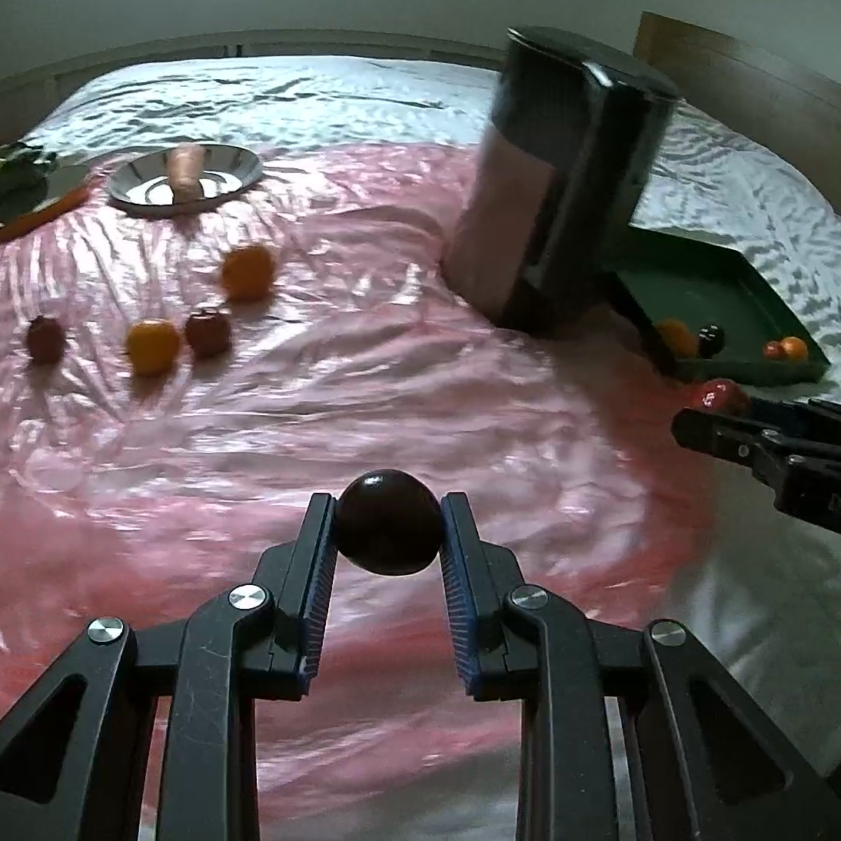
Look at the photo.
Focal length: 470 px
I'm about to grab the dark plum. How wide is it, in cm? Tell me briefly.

Somewhere near 2.5 cm.

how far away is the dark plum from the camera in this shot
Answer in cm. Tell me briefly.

10.4 cm from the camera.

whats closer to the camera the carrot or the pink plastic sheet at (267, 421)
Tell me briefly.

Going with the pink plastic sheet.

